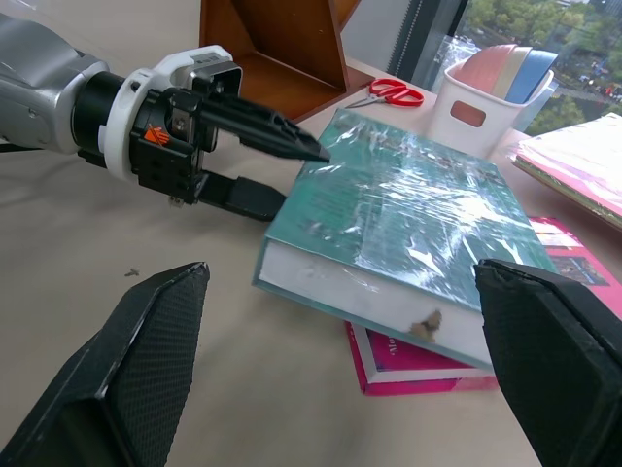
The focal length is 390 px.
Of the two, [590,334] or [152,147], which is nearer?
[590,334]

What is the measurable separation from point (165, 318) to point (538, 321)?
7.1cm

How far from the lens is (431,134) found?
497mm

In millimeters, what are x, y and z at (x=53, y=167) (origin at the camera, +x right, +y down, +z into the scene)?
(-191, -51, 288)

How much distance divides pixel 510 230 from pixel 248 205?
16.6 centimetres

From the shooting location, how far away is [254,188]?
0.889 ft

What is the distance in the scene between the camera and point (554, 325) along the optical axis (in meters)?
0.067

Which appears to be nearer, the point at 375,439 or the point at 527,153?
the point at 375,439

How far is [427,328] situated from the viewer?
0.193 m

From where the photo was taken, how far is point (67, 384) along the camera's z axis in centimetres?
5.8

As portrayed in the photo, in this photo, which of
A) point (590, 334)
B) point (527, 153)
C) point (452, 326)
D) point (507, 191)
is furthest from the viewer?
point (527, 153)

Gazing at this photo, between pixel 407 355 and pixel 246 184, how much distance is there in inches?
6.04

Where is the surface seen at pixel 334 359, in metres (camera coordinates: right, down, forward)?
(0.018, 0.075, 0.231)

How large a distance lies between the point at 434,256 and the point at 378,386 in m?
0.082

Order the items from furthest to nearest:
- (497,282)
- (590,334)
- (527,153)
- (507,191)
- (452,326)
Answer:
(527,153) → (507,191) → (452,326) → (497,282) → (590,334)

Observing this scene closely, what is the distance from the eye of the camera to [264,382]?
0.209m

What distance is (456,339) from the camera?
0.632 ft

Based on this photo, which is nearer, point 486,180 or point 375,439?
point 375,439

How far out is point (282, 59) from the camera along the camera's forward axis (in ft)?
1.833

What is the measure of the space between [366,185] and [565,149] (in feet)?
1.121

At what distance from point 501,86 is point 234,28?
1.127ft

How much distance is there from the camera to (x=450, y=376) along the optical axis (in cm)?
21.9

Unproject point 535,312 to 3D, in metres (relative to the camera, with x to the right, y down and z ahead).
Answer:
(0.044, 0.015, 0.072)
